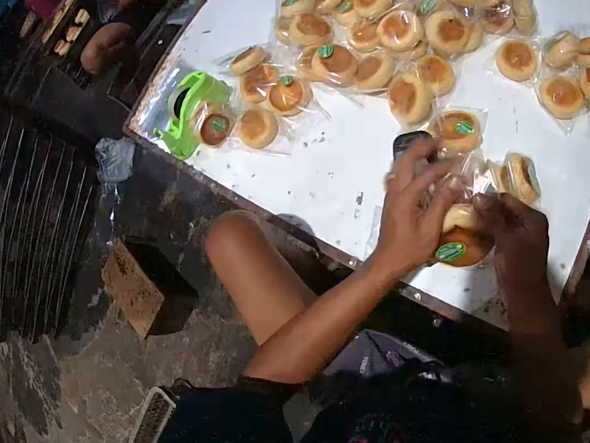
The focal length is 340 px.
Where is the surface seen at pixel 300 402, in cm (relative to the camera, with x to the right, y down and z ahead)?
(-0.4, 25.9, 44.7)

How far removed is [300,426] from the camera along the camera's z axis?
45.1cm

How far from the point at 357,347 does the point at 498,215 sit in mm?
261

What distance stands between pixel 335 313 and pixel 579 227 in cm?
47.7

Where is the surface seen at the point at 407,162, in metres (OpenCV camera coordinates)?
(0.122, -0.064, 0.356)

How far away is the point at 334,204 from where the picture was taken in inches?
25.77

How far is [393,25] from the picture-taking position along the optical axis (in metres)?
0.567

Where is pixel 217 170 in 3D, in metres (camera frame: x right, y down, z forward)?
(-0.177, -0.111, 0.752)

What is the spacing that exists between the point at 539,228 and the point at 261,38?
73.0 cm

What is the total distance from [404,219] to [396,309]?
26.3 centimetres

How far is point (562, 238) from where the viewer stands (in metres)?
0.469

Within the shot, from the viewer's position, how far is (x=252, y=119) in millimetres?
703

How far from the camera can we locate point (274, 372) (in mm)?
376

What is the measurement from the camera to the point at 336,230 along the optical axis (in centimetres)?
64.1

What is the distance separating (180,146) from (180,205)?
1.196ft

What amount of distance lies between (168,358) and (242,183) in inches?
26.77

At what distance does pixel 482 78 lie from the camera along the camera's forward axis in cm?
56.2

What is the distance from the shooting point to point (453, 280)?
0.543 m
